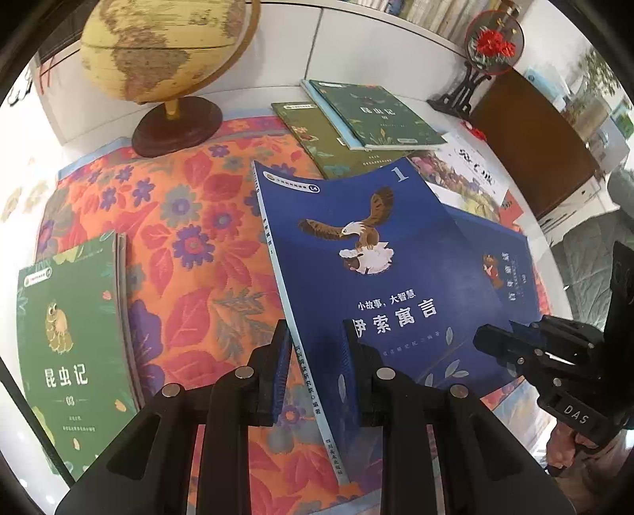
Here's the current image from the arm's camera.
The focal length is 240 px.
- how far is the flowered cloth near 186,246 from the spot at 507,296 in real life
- 385 millimetres.
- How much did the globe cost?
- I can't tell the globe's price from the photo.
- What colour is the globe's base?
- Dark brown
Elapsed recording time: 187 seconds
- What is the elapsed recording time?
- 187 seconds
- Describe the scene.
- Black gripper jaws reach over a blue book with an eagle on its cover, lying on a bright floral cloth. Green books are stacked to the left and more books lie toward the back. A globe stands at the upper left, and a hand is visible near the lower right.
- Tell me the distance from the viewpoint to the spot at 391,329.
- 152 millimetres.
